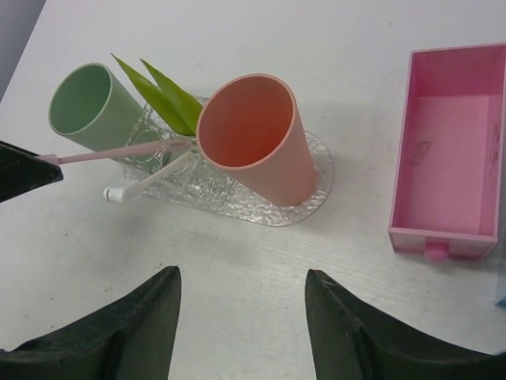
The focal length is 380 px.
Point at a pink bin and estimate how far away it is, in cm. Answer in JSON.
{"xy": [448, 171], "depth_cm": 35.7}
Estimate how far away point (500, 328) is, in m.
0.310
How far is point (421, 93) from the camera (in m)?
0.378
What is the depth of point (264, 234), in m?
0.417
